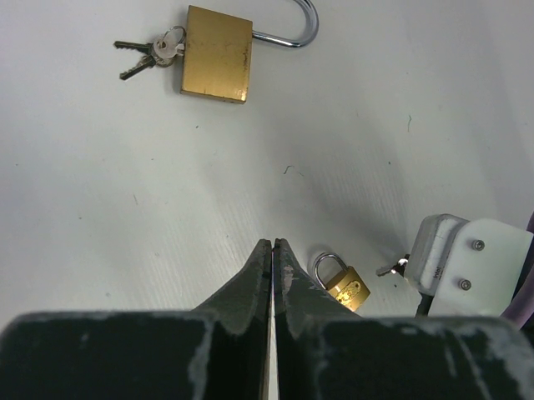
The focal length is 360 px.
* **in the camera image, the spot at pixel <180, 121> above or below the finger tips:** Above
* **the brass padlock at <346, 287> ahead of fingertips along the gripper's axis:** 0.057 m
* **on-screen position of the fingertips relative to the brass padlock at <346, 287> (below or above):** Above
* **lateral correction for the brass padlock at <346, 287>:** Right
